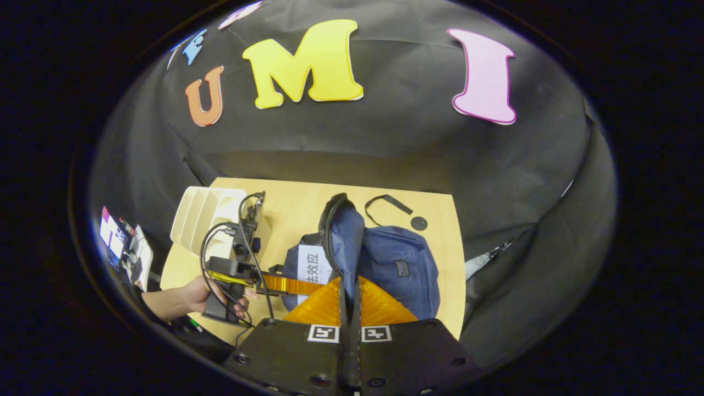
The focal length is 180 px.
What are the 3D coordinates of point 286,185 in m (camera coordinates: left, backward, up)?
(0.267, -0.676, 0.081)

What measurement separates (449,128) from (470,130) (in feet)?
0.196

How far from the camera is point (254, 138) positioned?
529 millimetres

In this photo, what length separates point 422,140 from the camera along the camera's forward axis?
41.9cm

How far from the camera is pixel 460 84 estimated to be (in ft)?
0.843

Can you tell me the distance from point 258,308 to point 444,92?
77.7 cm

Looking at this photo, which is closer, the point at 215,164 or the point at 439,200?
the point at 439,200

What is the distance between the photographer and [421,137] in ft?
1.354

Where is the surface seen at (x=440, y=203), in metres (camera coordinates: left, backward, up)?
(-0.310, -0.572, -0.004)

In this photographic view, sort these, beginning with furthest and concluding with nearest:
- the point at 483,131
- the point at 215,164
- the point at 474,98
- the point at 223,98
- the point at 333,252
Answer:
1. the point at 215,164
2. the point at 223,98
3. the point at 483,131
4. the point at 474,98
5. the point at 333,252

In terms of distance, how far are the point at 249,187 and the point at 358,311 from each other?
2.486ft

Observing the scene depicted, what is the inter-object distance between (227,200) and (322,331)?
0.472 metres

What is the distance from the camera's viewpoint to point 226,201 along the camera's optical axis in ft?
1.293

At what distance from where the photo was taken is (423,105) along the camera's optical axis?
33.7cm

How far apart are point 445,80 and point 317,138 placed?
0.402 meters

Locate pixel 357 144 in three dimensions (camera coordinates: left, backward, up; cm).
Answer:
(-1.5, -48.4, 18.9)

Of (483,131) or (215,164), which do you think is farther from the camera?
(215,164)

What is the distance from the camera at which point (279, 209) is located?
59.2 centimetres

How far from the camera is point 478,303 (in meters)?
0.653

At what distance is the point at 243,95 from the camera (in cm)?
39.7

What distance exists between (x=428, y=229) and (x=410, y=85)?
460mm

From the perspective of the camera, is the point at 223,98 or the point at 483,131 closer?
the point at 483,131

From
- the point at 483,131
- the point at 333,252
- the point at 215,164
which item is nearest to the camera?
the point at 333,252
